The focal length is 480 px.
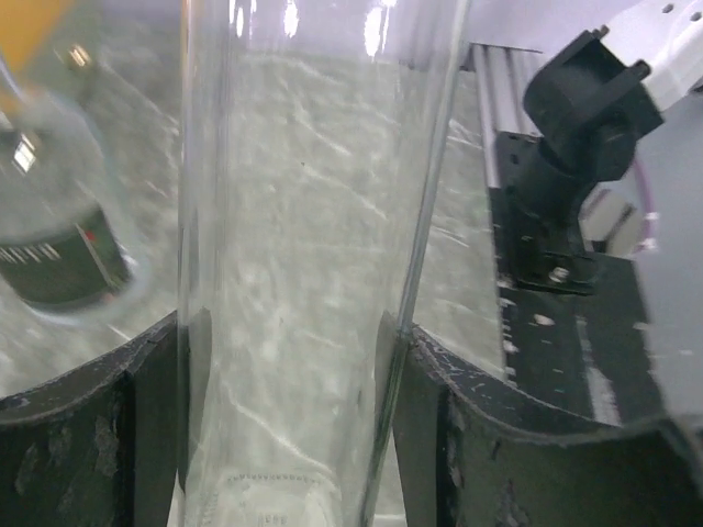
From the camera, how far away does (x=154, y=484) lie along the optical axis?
0.337 ft

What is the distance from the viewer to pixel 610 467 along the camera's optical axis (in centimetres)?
5.0

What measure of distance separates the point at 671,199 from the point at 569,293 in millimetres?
191

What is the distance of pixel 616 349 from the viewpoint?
0.38 meters

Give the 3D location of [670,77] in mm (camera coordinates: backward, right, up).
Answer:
(-331, 211, 124)

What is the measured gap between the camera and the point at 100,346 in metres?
0.33

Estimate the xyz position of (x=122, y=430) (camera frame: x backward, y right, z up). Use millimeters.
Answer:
(-83, -42, -31)

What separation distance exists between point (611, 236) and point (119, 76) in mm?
536

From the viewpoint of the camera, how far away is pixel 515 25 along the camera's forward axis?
0.62 metres

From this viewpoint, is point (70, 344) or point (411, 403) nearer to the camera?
point (411, 403)

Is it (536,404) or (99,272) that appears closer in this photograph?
(536,404)

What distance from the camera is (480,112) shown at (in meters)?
0.56

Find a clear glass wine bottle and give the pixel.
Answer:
(299, 198)

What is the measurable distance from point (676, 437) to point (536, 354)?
0.35m

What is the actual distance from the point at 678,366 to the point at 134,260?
41.7cm

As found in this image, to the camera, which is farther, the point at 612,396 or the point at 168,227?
the point at 168,227

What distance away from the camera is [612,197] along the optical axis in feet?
1.58

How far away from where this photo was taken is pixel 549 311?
15.62 inches
